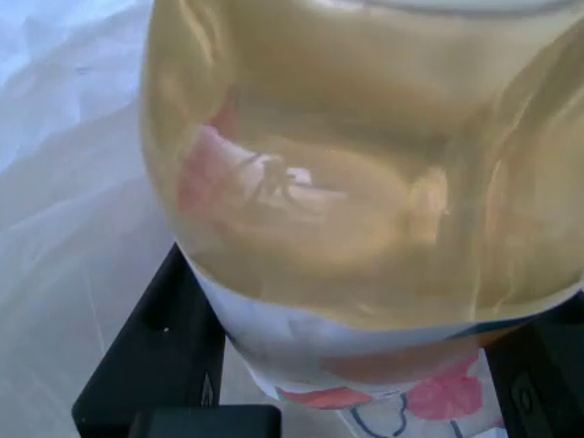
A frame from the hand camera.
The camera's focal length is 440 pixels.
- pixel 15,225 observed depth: 6.5 inches.
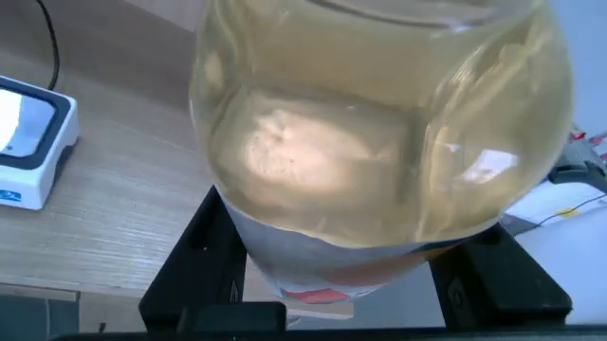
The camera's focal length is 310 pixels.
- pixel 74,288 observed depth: 12.5 inches.
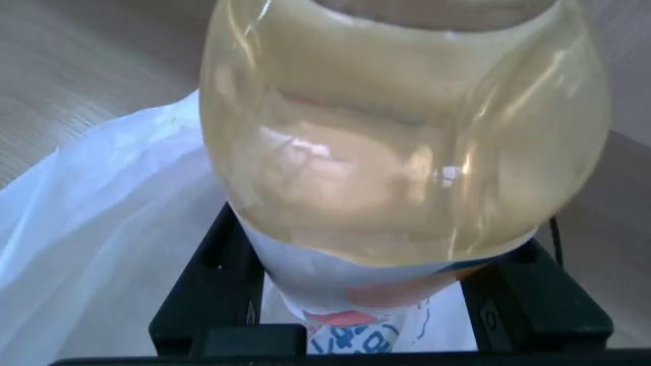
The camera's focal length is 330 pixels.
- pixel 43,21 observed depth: 12.1 inches.
